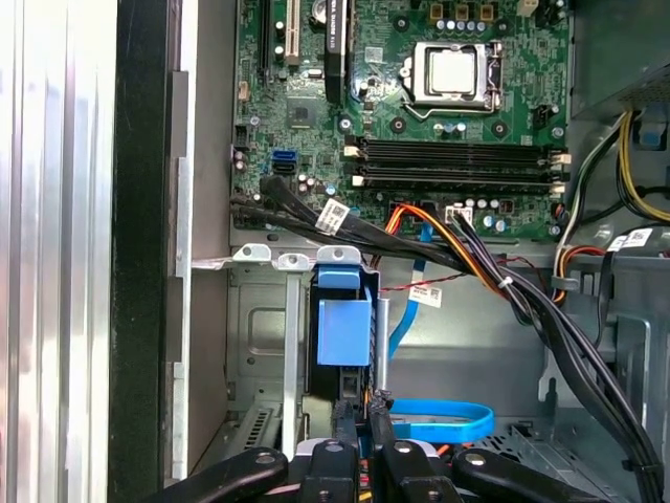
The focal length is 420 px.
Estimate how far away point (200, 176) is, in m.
0.239
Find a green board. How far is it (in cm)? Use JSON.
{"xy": [534, 51], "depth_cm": 30.3}
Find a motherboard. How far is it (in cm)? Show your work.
Location: (380, 104)
Endpoints: (235, 120), (565, 120)
Span in pixels = 565 - 235 = 330 px
Physical span ~ 24.3 cm
Depth = focal length * physical span / span in pixels = 420 * 24.3 / 330 = 30.9 cm
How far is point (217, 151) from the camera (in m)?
0.270
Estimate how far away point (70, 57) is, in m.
0.320
